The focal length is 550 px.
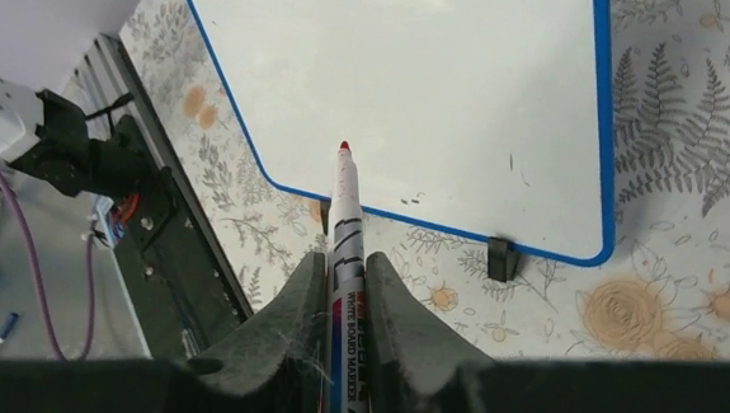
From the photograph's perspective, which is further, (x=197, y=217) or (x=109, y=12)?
(x=109, y=12)

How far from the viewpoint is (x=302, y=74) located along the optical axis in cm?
38.6

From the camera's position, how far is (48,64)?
818 millimetres

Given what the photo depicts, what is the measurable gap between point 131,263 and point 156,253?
0.047m

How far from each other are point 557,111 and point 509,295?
14.6 centimetres

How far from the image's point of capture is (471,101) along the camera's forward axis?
0.302 m

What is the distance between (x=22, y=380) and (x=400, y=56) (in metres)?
0.304

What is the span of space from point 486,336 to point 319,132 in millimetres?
187

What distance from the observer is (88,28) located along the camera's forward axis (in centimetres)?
81.3

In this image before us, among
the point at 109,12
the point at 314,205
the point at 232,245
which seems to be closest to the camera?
the point at 314,205

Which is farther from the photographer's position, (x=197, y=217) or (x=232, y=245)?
(x=197, y=217)

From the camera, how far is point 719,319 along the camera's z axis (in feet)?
0.991

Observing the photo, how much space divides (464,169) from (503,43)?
0.294ft

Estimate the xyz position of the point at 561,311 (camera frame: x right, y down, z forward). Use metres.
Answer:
(0.123, 0.066, 0.350)

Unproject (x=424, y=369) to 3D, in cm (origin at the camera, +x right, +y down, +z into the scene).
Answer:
(0.8, 2.1, 7.3)

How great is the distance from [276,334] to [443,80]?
0.243 metres

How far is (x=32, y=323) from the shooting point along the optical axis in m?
0.732

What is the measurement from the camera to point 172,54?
0.690 m

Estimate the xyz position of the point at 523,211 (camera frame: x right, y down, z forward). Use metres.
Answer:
(0.094, 0.003, 0.329)

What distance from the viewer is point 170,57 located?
2.266 feet

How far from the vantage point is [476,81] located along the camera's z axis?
11.51 inches

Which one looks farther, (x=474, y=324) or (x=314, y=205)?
(x=314, y=205)

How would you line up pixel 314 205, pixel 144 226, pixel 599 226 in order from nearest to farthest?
pixel 599 226
pixel 314 205
pixel 144 226
